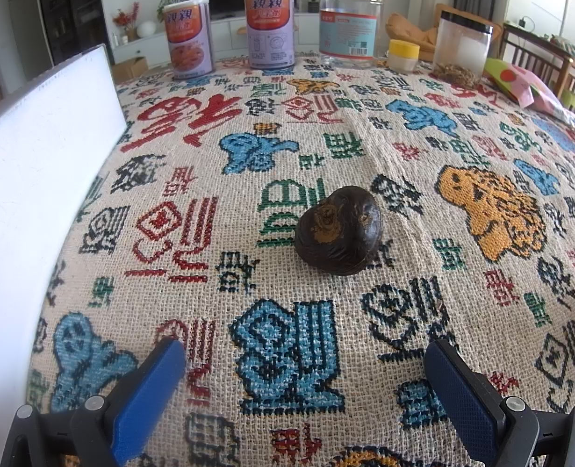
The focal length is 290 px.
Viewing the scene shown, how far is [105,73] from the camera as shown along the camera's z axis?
0.204m

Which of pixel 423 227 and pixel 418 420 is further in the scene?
pixel 423 227

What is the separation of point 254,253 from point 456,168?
0.537ft

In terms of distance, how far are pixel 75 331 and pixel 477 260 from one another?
22.0cm

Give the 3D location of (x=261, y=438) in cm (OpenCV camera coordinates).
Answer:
(-1.1, 7.5, 8.6)

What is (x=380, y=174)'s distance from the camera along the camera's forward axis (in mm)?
179

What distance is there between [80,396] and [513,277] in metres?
0.233

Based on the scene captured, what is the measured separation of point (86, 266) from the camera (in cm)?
14.3

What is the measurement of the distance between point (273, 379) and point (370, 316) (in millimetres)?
49

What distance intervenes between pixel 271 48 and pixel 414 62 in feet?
0.685

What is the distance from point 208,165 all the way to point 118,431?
177 mm

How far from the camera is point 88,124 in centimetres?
18.7

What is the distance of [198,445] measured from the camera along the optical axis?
8.4 cm

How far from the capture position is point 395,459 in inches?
3.00

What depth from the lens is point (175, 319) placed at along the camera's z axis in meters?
0.120

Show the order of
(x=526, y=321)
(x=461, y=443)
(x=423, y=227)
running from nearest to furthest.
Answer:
1. (x=461, y=443)
2. (x=526, y=321)
3. (x=423, y=227)

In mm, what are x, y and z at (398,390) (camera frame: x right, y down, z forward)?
(43, 61, 95)

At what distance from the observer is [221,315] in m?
0.122

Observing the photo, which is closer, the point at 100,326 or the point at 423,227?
the point at 100,326

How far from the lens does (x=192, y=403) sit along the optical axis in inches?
3.74

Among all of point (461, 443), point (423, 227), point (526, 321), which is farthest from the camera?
point (423, 227)

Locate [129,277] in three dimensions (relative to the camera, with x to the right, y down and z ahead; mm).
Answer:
(-84, 22, 136)

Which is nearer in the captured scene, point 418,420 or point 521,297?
point 418,420
